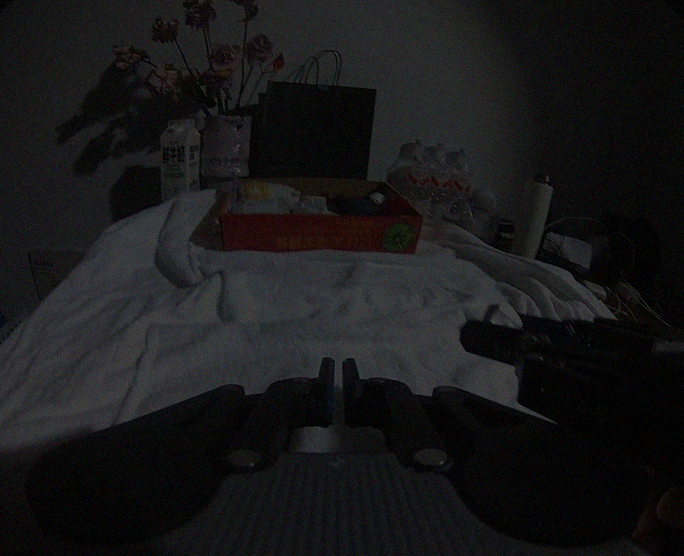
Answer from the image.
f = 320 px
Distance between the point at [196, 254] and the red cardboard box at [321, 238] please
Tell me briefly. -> Somewhere around 7.9 inches.
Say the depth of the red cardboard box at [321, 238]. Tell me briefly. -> Roughly 19.5 inches from the viewpoint.
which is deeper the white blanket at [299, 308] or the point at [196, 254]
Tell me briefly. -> The point at [196, 254] is farther.
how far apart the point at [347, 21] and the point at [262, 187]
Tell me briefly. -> Around 20.2 inches, point to point.
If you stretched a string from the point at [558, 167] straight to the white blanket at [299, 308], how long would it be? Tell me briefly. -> I'd say 37.5 inches.
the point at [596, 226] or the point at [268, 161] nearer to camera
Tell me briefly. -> The point at [268, 161] sits closer.
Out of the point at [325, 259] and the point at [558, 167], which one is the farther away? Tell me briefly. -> The point at [558, 167] lies farther out.
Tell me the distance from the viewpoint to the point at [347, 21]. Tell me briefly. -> Maybe 23.8 inches.
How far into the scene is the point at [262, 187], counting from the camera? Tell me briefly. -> Its depth is about 22.3 inches.
